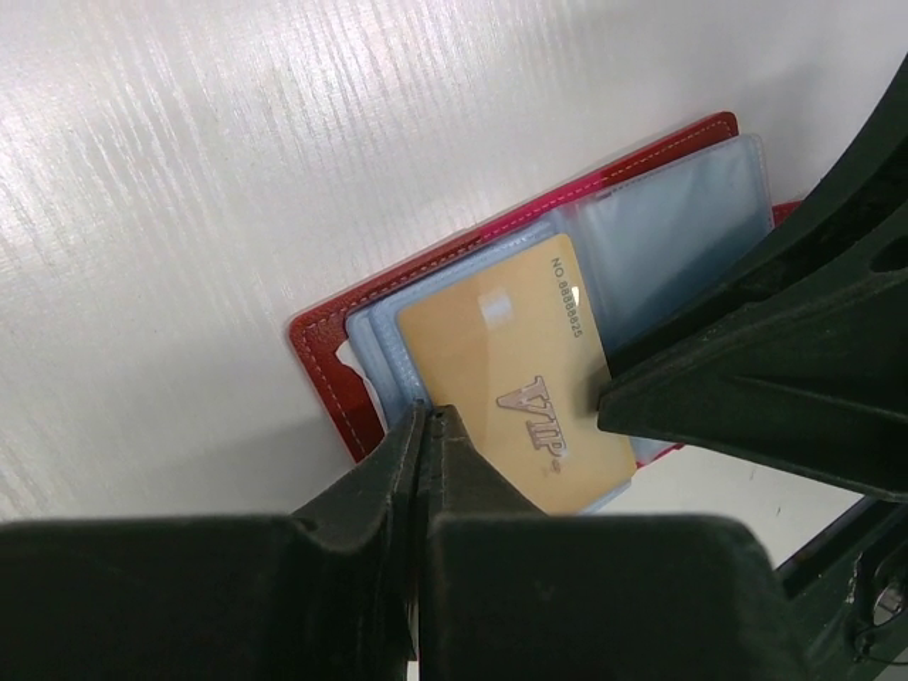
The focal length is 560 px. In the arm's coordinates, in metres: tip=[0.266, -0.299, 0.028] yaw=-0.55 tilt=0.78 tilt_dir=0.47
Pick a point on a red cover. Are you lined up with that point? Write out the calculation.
Red cover: at (317, 332)
Going straight down, the gripper lands at: (413, 402)
Gap right in the picture ≈ -0.027 m
Gap up in the picture ≈ 0.023 m
Picture right, in the arm's axes = (cos(yaw), sin(yaw)) = (cos(-0.55), sin(-0.55)) = (0.853, -0.523)
Picture up, in the arm's axes = (-sin(yaw), cos(yaw)) = (0.523, 0.853)
Move = gap right × picture right + gap up × picture up = -0.027 × (0.853, -0.523) + 0.023 × (0.523, 0.853) = (-0.011, 0.034) m
Goal = tip + move = (0.266, -0.299) + (-0.011, 0.034) = (0.255, -0.265) m
Distance to move = √((-0.011)² + 0.034²) = 0.036 m
Lined up (within 0.02 m)? 0.036 ≥ 0.02, so no
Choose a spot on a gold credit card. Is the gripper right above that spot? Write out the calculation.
Gold credit card: at (505, 348)
Going straight down, the gripper lands at: (413, 402)
Gap right in the picture ≈ 0.021 m
Gap up in the picture ≈ 0.017 m
Picture right, in the arm's axes = (cos(yaw), sin(yaw)) = (cos(-0.55), sin(-0.55)) = (0.853, -0.523)
Picture up, in the arm's axes = (-sin(yaw), cos(yaw)) = (0.523, 0.853)
Move = gap right × picture right + gap up × picture up = 0.021 × (0.853, -0.523) + 0.017 × (0.523, 0.853) = (0.027, 0.004) m
Goal = tip + move = (0.266, -0.299) + (0.027, 0.004) = (0.293, -0.295) m
Distance to move = √(0.027² + 0.004²) = 0.027 m
Lined up (within 0.02 m)? 0.027 ≥ 0.02, so no
